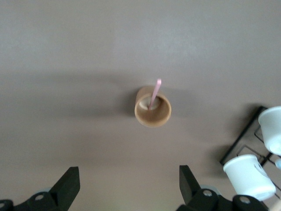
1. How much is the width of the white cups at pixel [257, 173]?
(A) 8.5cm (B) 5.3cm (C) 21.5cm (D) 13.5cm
(A) 8.5cm
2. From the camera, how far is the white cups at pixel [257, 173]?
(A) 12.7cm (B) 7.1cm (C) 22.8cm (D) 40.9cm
(D) 40.9cm
